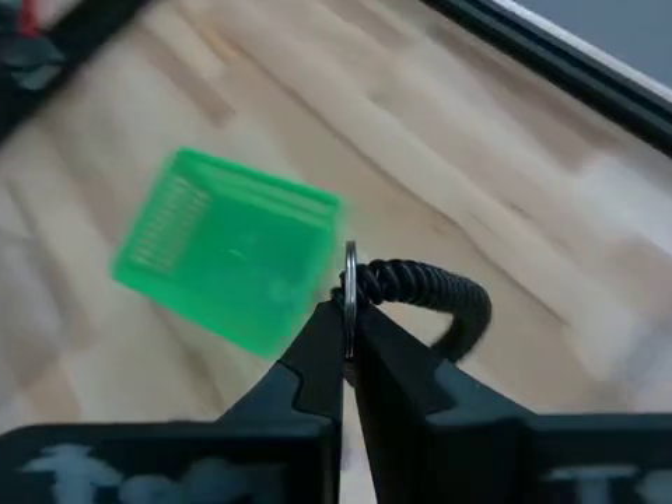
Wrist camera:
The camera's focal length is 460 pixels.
The point at (394, 136) and the point at (541, 356) differ in depth, and the closer of them is the point at (541, 356).
The point at (371, 203) and the point at (234, 119) differ in depth, and the closer of them is the point at (371, 203).
The point at (95, 367) and the point at (35, 434) differ in depth, and the closer of them is the point at (35, 434).
From the lens, the point at (153, 63) is about 467 millimetres away.
